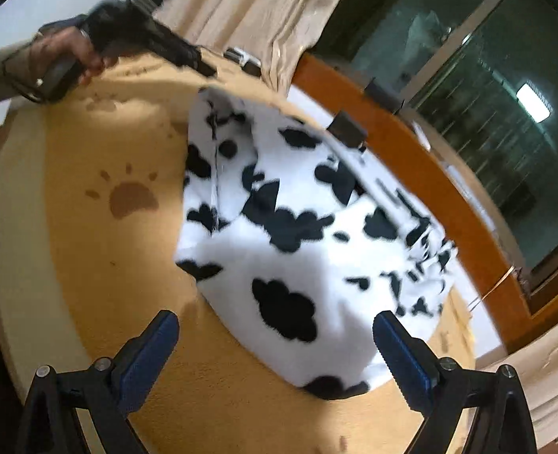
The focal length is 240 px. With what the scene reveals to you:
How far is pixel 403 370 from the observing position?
0.072 meters

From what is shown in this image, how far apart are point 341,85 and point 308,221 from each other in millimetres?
557

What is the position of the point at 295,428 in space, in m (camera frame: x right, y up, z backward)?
(0.011, -0.126, -0.115)

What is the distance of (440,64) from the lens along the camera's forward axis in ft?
1.627

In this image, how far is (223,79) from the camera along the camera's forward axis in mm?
498

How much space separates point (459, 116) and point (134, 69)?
0.820 metres

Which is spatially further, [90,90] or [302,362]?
[90,90]

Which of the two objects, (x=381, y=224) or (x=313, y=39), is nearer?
(x=381, y=224)

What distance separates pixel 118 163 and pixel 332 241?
0.204 meters

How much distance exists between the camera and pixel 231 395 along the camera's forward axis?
11.2 cm

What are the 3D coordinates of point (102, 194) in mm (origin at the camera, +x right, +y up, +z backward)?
(-129, 26, -145)

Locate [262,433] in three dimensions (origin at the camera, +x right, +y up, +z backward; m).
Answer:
(-0.009, -0.118, -0.103)

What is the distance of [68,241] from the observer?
10.9cm

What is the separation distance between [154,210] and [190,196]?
3.1 cm

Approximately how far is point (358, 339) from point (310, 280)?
0.060 meters

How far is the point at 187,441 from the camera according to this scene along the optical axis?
0.081m

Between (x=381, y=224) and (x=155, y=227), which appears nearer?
(x=155, y=227)

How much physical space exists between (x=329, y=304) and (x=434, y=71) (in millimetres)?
768

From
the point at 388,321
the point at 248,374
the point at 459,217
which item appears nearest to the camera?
the point at 388,321

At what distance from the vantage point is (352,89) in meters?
0.579

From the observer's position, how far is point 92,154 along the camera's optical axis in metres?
0.158

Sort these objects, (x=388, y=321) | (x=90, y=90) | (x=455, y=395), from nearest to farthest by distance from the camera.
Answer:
(x=455, y=395) < (x=388, y=321) < (x=90, y=90)

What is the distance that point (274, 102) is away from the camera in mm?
581
